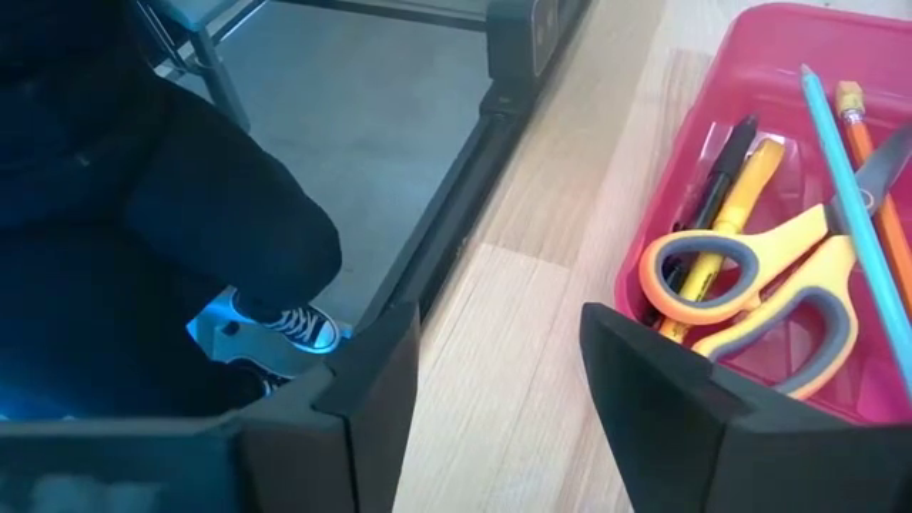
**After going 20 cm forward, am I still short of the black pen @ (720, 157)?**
no

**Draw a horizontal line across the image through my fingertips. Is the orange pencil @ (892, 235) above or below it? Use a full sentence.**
The orange pencil @ (892, 235) appears above the fingertips in the image.

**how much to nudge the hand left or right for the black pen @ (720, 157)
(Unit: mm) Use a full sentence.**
Laterally, the black pen @ (720, 157) lies away from the gripper tips by 119 mm to the right.

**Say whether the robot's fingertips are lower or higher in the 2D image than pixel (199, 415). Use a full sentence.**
The robot's fingertips are higher in the 2D image.

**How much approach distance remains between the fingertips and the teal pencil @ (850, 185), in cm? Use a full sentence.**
For the fingertips to be even with the teal pencil @ (850, 185), the arm must advance 9.2 cm.

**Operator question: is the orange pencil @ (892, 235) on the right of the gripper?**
yes

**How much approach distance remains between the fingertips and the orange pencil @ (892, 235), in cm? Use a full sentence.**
The fingertips would draw level with the orange pencil @ (892, 235) after a forward move of 8.4 cm.

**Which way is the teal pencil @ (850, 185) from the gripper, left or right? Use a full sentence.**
Relative to the gripper, the teal pencil @ (850, 185) is on the right.

